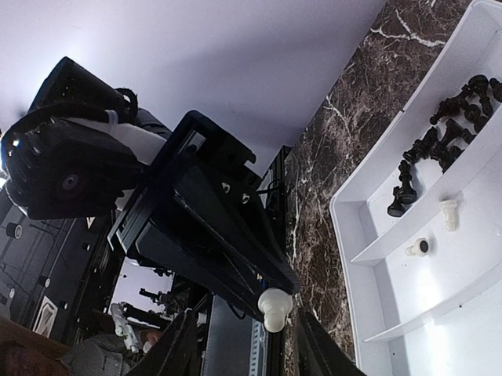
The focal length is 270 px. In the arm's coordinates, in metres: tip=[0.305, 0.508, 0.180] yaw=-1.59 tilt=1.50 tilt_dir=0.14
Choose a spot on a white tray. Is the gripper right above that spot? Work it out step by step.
White tray: at (426, 313)
Where the gripper would land: (454, 334)
Offset right in the image ≈ -0.002 m
Offset up in the image ≈ 0.020 m
Image right, in the arm's axes = (cos(yaw), sin(yaw)) = (cos(-1.59), sin(-1.59)) = (-0.019, -1.000)
Image up, in the arm's axes = (-sin(yaw), cos(yaw)) = (1.000, -0.019)
Move = offset right × image right + offset up × image up = -0.002 × (-0.019, -1.000) + 0.020 × (1.000, -0.019) = (0.020, 0.002) m
New position = tip + move = (0.305, 0.508) + (0.020, 0.002) = (0.325, 0.510) m
Distance to move = √(0.020² + 0.002²) = 0.02010 m
Lined up (within 0.02 m)? 0.02010 ≥ 0.02, so no
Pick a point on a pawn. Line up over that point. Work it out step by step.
Pawn: at (396, 209)
Where the gripper would land: (454, 334)
Offset right in the image ≈ 0.011 m (measured in the arm's xy plane; from this camera angle, the point appears left of the landing spot)
Offset up in the image ≈ 0.124 m
Image right, in the arm's axes = (cos(yaw), sin(yaw)) = (cos(-1.59), sin(-1.59)) = (-0.019, -1.000)
Image up, in the arm's axes = (-sin(yaw), cos(yaw)) = (1.000, -0.019)
Move = offset right × image right + offset up × image up = 0.011 × (-0.019, -1.000) + 0.124 × (1.000, -0.019) = (0.124, -0.013) m
New position = tip + move = (0.305, 0.508) + (0.124, -0.013) = (0.429, 0.495) m
Distance to move = √(0.124² + (-0.013)²) = 0.125 m
Lined up before the move (within 0.02 m)? 0.125 ≥ 0.02, so no
